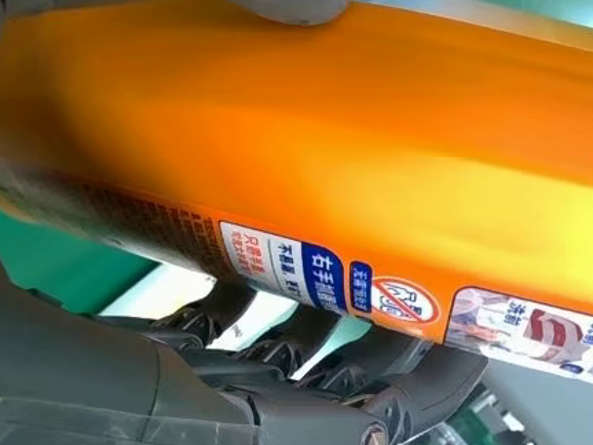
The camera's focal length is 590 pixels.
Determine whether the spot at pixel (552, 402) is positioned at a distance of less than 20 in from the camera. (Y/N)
N
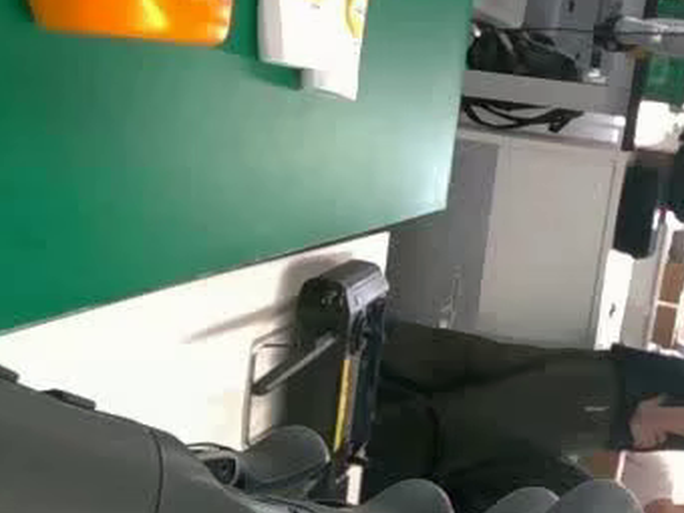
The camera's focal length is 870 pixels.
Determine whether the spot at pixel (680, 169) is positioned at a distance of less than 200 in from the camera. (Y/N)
Y
